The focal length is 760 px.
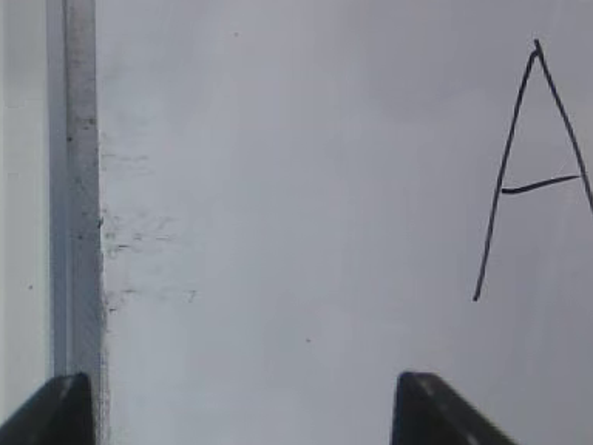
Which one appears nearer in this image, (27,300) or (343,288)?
(27,300)

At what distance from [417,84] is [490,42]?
0.04m

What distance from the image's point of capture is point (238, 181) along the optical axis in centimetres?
27.6

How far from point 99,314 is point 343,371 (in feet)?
0.29

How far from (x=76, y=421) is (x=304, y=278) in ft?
0.58

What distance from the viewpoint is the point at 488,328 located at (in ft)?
0.96

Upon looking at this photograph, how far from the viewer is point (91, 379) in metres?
0.25

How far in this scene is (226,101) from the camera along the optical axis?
28.0cm

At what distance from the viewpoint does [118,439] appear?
0.25m

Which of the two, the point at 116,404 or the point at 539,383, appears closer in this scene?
the point at 116,404

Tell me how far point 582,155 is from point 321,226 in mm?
115

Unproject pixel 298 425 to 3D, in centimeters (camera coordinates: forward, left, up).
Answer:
(26.6, -0.1, -7.1)

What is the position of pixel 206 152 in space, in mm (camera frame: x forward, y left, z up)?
(274, 33, 26)

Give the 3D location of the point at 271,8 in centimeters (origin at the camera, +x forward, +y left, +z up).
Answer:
(29.2, 1.0, 8.2)

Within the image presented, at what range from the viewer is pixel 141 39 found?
27.5 centimetres

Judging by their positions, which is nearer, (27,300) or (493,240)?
(27,300)

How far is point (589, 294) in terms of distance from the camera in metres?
0.31

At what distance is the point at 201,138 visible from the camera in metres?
0.28

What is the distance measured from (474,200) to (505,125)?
1.35 inches

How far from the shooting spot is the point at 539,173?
1.023 ft

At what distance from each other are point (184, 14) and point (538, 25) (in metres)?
0.15
